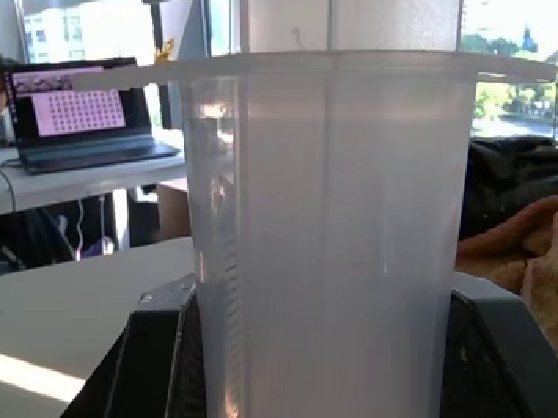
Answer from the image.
[request] Estimate how far from the lens the spot at pixel (489, 172) is. Answer in cm. Roughly is fine.
[reply] Relative to the camera, the spot at pixel (489, 172) sits at a depth of 54cm.
[request] Estimate the true distance between the spot at pixel (544, 366) and the spot at pixel (245, 321). Answer in cm. Roughly is fine.
[reply] A straight line from the spot at pixel (544, 366) to the spot at pixel (245, 321) would be 3cm long.
[request] I'd like the distance from the camera to the spot at pixel (264, 157). Answer in cm. Roughly is fine.
[reply] The spot at pixel (264, 157) sits 7cm from the camera.
[request] what depth is the spot at pixel (337, 5) at
Answer in cm. Roughly is fine.
[reply] The spot at pixel (337, 5) has a depth from the camera of 7cm.
[request] Give the depth of the spot at pixel (245, 321) relative to the camera. Answer in cm. Roughly is fine.
[reply] The estimated depth of the spot at pixel (245, 321) from the camera is 8cm.
